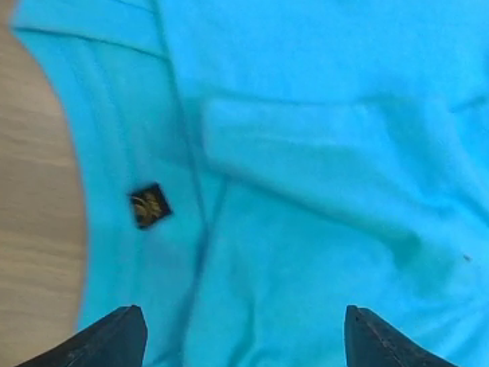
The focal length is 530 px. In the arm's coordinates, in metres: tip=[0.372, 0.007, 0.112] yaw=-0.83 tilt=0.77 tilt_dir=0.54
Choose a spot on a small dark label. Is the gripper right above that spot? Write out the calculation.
Small dark label: pixel (151, 209)
Going straight down, the gripper lands at: (215, 269)
Gap right in the image ≈ -0.027 m
Gap up in the image ≈ 0.028 m
Image right, in the arm's axes = (cos(yaw), sin(yaw)) = (cos(-0.83), sin(-0.83)) = (0.675, -0.738)
Image up, in the arm's axes = (-sin(yaw), cos(yaw)) = (0.738, 0.675)
Move = gap right × image right + gap up × image up = -0.027 × (0.675, -0.738) + 0.028 × (0.738, 0.675) = (0.002, 0.039) m
Goal = tip + move = (0.372, 0.007) + (0.002, 0.039) = (0.374, 0.046) m
Length of the move = √(0.002² + 0.039²) = 0.039 m
Lined up (within 0.02 m)? 0.039 ≥ 0.02, so no
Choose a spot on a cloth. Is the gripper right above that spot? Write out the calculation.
Cloth: pixel (426, 128)
Going straight down, the gripper lands at: (215, 269)
Gap right in the image ≈ 0.094 m
Gap up in the image ≈ 0.061 m
Image right, in the arm's axes = (cos(yaw), sin(yaw)) = (cos(-0.83), sin(-0.83)) = (0.675, -0.738)
Image up, in the arm's axes = (-sin(yaw), cos(yaw)) = (0.738, 0.675)
Move = gap right × image right + gap up × image up = 0.094 × (0.675, -0.738) + 0.061 × (0.738, 0.675) = (0.108, -0.028) m
Goal = tip + move = (0.372, 0.007) + (0.108, -0.028) = (0.480, -0.021) m
Length of the move = √(0.108² + (-0.028)²) = 0.112 m
Lined up (within 0.02 m)? 0.112 ≥ 0.02, so no
